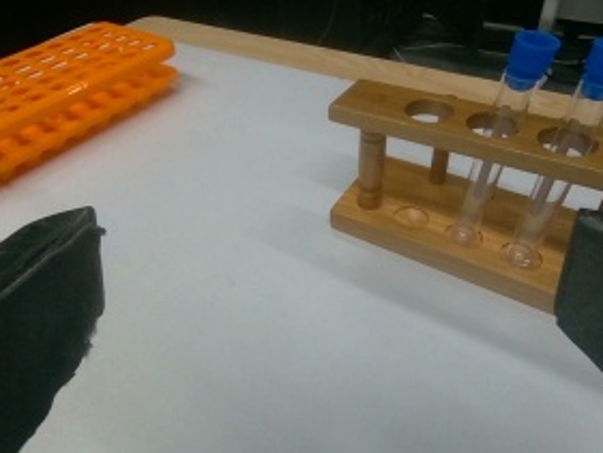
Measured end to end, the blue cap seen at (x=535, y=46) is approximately one inch.
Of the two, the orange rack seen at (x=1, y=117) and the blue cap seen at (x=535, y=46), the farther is the orange rack.
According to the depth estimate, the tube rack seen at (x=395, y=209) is eleven inches from the camera.
